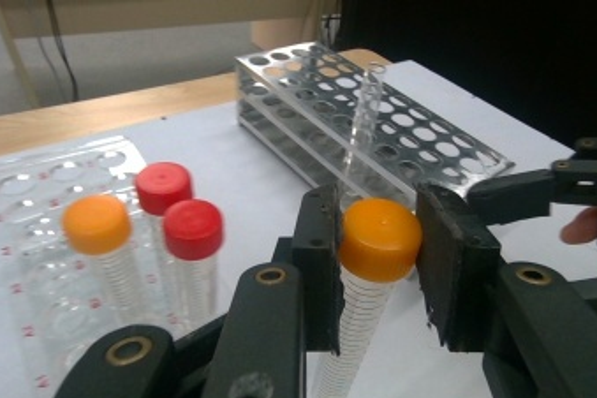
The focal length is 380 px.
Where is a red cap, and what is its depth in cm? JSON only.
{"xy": [194, 222], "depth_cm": 13.2}
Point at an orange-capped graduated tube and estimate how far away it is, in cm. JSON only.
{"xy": [381, 242], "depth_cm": 9.3}
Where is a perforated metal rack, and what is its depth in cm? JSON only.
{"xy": [300, 83], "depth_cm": 33.5}
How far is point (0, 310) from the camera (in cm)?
22.4
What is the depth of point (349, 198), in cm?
31.0
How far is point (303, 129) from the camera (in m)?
0.331
